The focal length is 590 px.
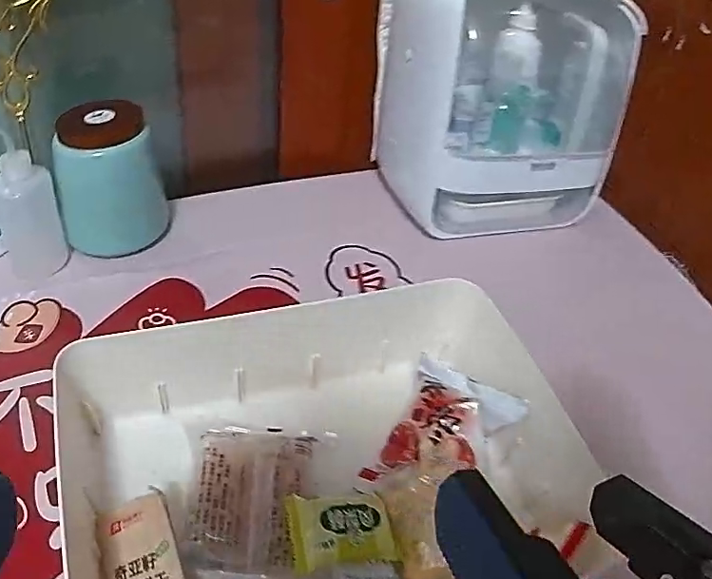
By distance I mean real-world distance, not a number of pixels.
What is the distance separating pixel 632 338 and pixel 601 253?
141 millimetres

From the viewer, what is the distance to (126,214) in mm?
529

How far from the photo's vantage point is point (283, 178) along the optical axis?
2.399ft

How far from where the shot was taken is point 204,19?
0.571 metres

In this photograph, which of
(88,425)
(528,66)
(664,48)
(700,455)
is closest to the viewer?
(88,425)

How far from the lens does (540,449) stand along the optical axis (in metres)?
0.386

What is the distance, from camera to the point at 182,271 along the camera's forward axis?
55.1cm

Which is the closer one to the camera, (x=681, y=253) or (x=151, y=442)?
(x=151, y=442)

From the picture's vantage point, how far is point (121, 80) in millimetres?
570

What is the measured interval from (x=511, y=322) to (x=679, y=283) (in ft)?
0.909

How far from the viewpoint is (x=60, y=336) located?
1.531ft

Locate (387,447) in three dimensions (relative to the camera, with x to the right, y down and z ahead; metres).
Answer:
(0.025, 0.113, 0.414)

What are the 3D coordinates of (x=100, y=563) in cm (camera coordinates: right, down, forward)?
(-15.2, 17.1, 30.9)

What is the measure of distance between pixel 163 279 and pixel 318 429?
0.729 feet

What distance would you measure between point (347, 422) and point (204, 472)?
13.0 cm

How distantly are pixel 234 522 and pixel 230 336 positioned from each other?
13.0 centimetres

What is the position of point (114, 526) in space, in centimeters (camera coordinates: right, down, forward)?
(-14.7, 15.0, 32.4)

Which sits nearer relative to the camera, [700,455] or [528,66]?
[700,455]

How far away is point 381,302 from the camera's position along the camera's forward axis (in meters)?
0.434

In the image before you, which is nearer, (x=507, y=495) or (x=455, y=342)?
(x=507, y=495)

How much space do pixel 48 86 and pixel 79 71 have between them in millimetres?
37

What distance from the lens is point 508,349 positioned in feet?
1.372

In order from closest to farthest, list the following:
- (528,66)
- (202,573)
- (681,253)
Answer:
(202,573) → (528,66) → (681,253)
